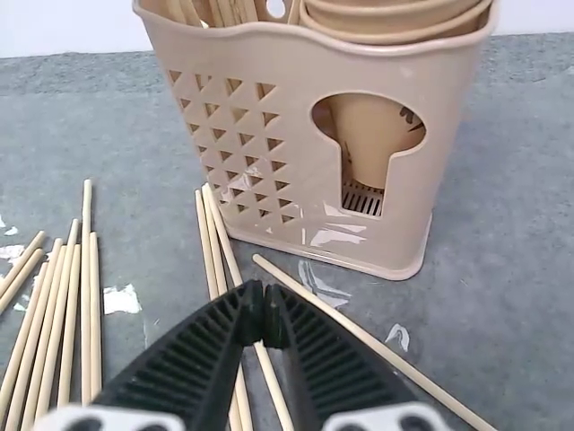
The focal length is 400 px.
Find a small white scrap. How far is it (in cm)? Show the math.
Location: (399, 332)
Edges: (389, 332), (409, 341)
Size in pixels = √((409 − 389)² + (341 − 332)²) = 22 px
True size ≈ 1.2 cm
Distance = focal length × true size / size in pixels = 400 × 1.2 / 22 = 21.8 cm
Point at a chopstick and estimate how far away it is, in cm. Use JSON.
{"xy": [265, 364], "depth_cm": 22.7}
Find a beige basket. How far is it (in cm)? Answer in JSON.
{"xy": [288, 199], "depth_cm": 23.1}
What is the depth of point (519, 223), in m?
0.27
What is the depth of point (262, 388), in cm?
22.1
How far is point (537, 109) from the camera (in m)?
0.34
